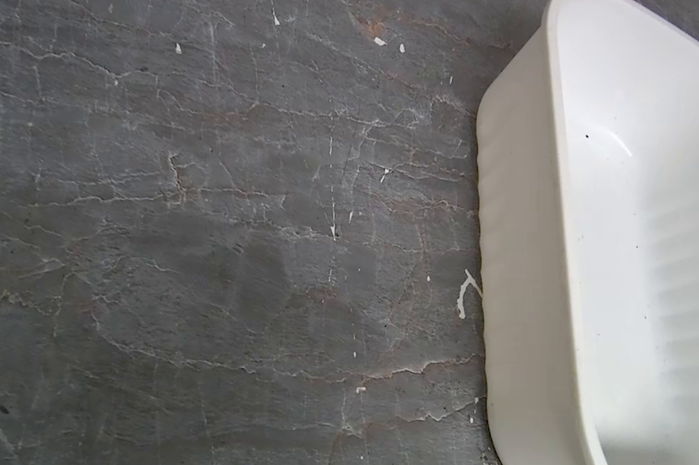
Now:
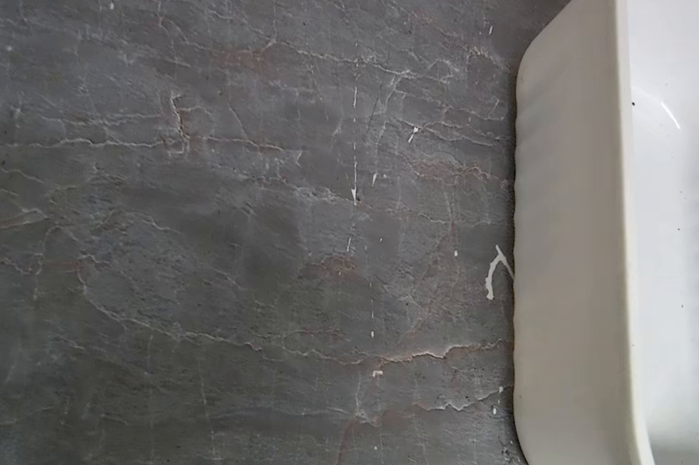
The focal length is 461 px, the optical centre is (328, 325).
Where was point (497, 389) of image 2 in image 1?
[473, 400]
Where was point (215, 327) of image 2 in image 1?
[213, 354]
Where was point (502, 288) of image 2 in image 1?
[472, 308]
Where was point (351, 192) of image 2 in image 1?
[330, 229]
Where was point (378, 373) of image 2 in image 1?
[361, 389]
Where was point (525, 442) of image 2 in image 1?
[499, 447]
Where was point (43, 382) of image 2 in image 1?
[63, 408]
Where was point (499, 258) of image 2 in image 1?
[469, 280]
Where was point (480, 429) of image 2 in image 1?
[459, 437]
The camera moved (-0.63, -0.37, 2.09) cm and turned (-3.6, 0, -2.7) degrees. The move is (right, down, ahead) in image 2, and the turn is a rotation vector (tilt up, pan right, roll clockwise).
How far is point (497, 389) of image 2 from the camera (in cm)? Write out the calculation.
Match in image 1: (473, 400)
Lens distortion: small
Corrected for the turn = (473, 400) rotated by (3.6, 0, 2.7) degrees = (469, 377)
Disparity in x = 469 − 497 = -28 px
Pixels from centre = 469 − 328 = 141 px
Depth = (focal length × move right − pixels from centre × move ahead) / disparity = (461 × (-0.63) − 141 × 2.09) / (-28) = (-290.43 − 294.69) / (-28) = -585.12 / (-28) = 20.9 cm
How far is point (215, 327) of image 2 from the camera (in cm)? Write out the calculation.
Match in image 1: (213, 354)
Lens distortion: small
Corrected for the turn = (213, 354) rotated by (3.6, 0, 2.7) degrees = (213, 320)
Disparity in y = 320 − 327 = -7 px, too small to triangulate
Depth ≈ 16.3 cm
